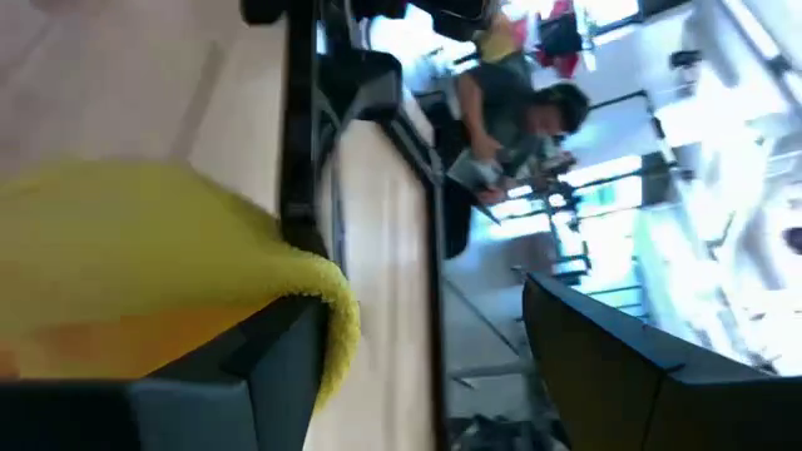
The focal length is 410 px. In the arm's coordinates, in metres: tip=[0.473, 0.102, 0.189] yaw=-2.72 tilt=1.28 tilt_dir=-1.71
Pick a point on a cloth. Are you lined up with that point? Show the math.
Cloth: at (145, 258)
Spot straight below the gripper: (59, 378)
Error right in the picture ~ -0.048 m (as if seen from straight overhead; perspective puts the point's pixel right of the landing spot)
Error up in the picture ~ 0.003 m
Picture right, in the arm's axes = (cos(yaw), sin(yaw)) = (cos(-2.72), sin(-2.72)) = (-0.912, -0.409)
Picture up, in the arm's axes = (-sin(yaw), cos(yaw)) = (0.409, -0.912)
Move = error right * picture right + error up * picture up = -0.048 * (-0.912, -0.409) + 0.003 * (0.409, -0.912) = (0.045, 0.017) m
Goal = tip + move = (0.473, 0.102) + (0.045, 0.017) = (0.518, 0.119) m
Length of the move = sqrt(0.045**2 + 0.017**2) = 0.048 m
Lined up (within 0.02 m)? 0.048 >= 0.02, so no
